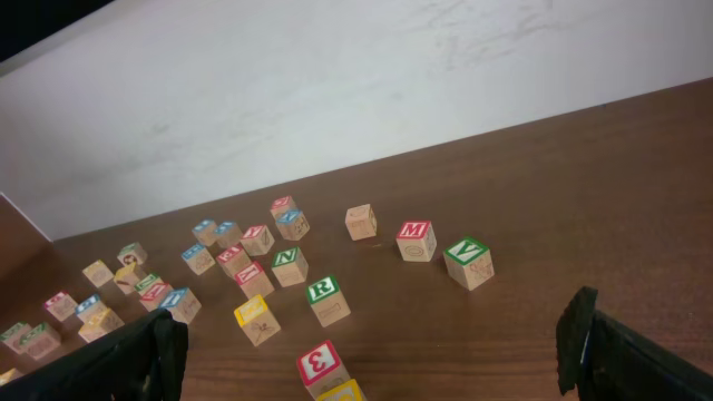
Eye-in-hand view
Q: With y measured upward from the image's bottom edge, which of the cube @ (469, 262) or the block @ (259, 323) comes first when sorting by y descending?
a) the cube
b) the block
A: a
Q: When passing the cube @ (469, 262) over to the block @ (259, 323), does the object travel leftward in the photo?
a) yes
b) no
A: a
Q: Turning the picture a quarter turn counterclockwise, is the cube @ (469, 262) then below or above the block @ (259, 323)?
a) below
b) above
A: b
